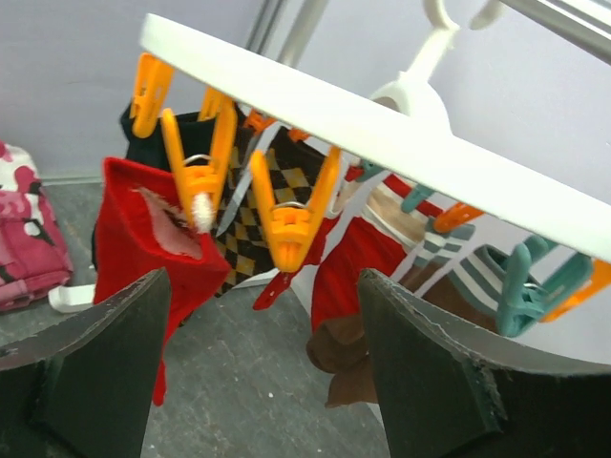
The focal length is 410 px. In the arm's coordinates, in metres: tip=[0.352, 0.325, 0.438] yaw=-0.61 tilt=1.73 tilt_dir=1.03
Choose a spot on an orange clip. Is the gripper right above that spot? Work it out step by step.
Orange clip: at (291, 219)
Spot straight below the gripper: below the image
Offset right in the image ≈ 0.007 m
Offset up in the image ≈ 0.026 m
Image right, in the arm's axes = (cos(yaw), sin(yaw)) = (cos(-0.61), sin(-0.61)) = (0.820, -0.573)
Image up, in the arm's axes = (-sin(yaw), cos(yaw)) = (0.573, 0.820)
Move = offset right × image right + offset up × image up = 0.007 × (0.820, -0.573) + 0.026 × (0.573, 0.820) = (0.021, 0.017) m
Target = tip + move = (0.352, 0.325) + (0.021, 0.017) = (0.373, 0.342) m
Distance to move = √(0.021² + 0.017²) = 0.027 m
Lined up (within 0.02 m)? 0.027 ≥ 0.02, so no
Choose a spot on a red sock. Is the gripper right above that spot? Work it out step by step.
Red sock: at (142, 242)
Spot straight below the gripper: below the image
Offset right in the image ≈ -0.043 m
Offset up in the image ≈ 0.041 m
Image right, in the arm's axes = (cos(yaw), sin(yaw)) = (cos(-0.61), sin(-0.61)) = (0.820, -0.573)
Image up, in the arm's axes = (-sin(yaw), cos(yaw)) = (0.573, 0.820)
Move = offset right × image right + offset up × image up = -0.043 × (0.820, -0.573) + 0.041 × (0.573, 0.820) = (-0.012, 0.058) m
Target = tip + move = (0.352, 0.325) + (-0.012, 0.058) = (0.340, 0.383) m
Distance to move = √((-0.012)² + 0.058²) = 0.059 m
Lined up (within 0.02 m)? 0.059 ≥ 0.02, so no
